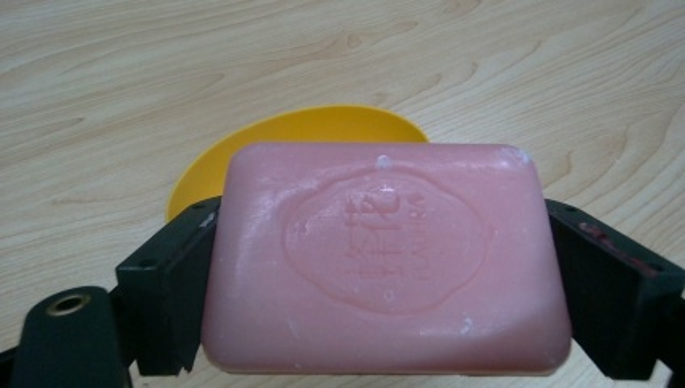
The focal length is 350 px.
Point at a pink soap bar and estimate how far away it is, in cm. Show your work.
Position in the image: (383, 274)
Endpoints: (214, 258), (554, 258)
Size in pixels = 554 − 214 = 340 px
Physical size ≈ 7.5 cm
Depth = focal length × physical size ÷ size in pixels = 350 × 7.5 ÷ 340 = 7.7 cm
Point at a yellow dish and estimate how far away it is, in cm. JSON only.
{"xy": [336, 123], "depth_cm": 18.7}
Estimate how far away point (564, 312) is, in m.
0.074
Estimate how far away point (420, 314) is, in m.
0.070
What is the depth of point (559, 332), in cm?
7.1
